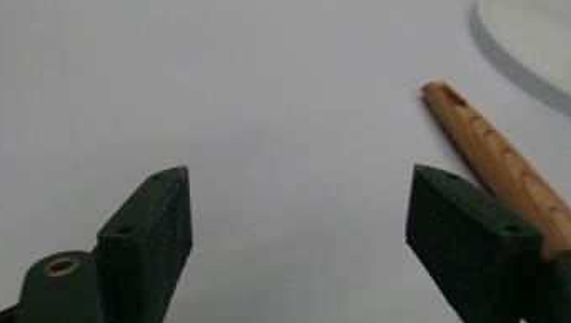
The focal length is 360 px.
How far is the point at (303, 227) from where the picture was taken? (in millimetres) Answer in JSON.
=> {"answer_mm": 163}
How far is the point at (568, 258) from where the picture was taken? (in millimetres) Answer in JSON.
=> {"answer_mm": 68}
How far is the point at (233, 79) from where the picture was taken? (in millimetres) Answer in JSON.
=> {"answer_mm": 222}
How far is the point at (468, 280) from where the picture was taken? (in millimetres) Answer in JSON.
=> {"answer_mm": 78}
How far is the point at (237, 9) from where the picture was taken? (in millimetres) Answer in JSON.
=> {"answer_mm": 274}
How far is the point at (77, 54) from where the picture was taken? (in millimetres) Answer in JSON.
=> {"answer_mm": 220}
